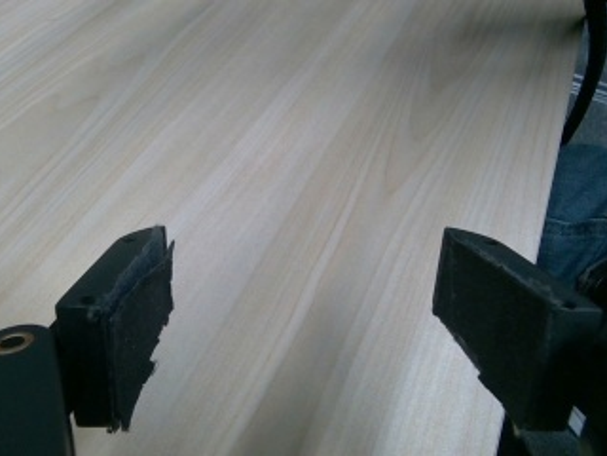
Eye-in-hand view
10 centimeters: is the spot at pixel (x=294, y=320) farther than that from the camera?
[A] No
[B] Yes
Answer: [B]
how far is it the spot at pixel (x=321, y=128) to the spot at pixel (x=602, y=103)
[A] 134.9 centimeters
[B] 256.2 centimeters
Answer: [A]
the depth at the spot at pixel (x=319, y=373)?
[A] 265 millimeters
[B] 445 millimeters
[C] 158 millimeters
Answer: [C]
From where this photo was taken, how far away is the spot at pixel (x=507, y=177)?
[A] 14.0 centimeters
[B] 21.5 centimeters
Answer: [B]
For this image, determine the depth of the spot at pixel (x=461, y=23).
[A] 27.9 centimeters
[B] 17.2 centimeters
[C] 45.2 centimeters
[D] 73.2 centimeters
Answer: [A]
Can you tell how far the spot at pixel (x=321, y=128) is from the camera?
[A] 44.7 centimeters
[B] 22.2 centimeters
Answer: [B]
